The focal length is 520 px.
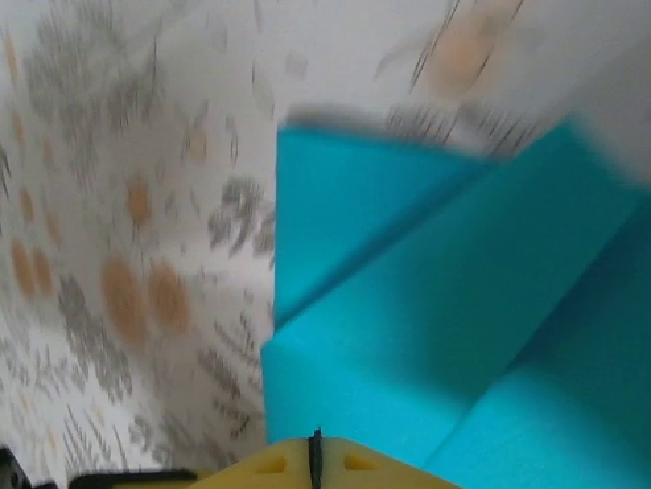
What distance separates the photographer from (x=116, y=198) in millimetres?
206

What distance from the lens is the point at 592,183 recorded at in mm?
81

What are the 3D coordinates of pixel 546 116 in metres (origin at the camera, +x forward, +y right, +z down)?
(0.087, 0.036, -0.021)

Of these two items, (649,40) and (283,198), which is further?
(283,198)

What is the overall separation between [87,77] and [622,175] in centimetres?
19.3

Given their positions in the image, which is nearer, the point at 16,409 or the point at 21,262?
the point at 21,262

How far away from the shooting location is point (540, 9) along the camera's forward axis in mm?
84

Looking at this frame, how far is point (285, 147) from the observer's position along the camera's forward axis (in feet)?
0.421

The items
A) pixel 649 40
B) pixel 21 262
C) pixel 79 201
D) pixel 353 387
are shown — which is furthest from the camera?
pixel 21 262

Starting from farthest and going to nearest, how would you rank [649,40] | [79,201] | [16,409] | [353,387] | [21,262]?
[16,409], [21,262], [79,201], [353,387], [649,40]

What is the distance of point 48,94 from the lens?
0.234 m

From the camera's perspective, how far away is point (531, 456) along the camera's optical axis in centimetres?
9.8

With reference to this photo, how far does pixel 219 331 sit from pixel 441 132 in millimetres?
103

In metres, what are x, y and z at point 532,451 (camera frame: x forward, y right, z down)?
(0.098, 0.040, 0.040)

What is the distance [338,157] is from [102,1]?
0.124 meters

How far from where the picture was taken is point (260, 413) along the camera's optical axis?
163mm

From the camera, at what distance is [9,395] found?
43.6 cm

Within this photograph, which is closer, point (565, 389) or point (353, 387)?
point (565, 389)

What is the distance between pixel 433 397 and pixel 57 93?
0.209 metres

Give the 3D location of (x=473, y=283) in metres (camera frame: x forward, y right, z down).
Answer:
(0.098, 0.028, 0.007)

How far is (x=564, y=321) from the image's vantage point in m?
0.089

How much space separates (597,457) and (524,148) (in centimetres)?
5.5

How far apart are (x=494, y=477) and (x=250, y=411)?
8.7cm
